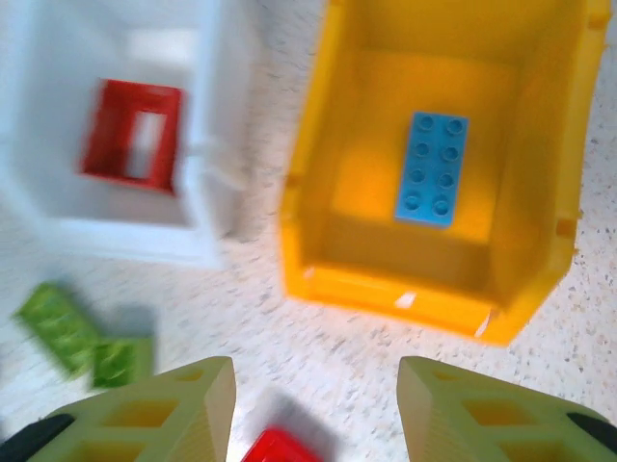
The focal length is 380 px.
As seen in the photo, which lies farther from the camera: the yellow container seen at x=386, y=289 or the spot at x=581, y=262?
The spot at x=581, y=262.

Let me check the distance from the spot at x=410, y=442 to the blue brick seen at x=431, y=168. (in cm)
Estimated: 16.1 cm.

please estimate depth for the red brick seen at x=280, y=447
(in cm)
Close to 21.1 cm.

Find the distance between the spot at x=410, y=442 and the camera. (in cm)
Somewhere near 8.4 cm.

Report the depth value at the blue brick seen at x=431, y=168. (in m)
The blue brick seen at x=431, y=168 sits about 0.214 m away.

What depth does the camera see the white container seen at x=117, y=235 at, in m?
Estimated at 0.218 m.

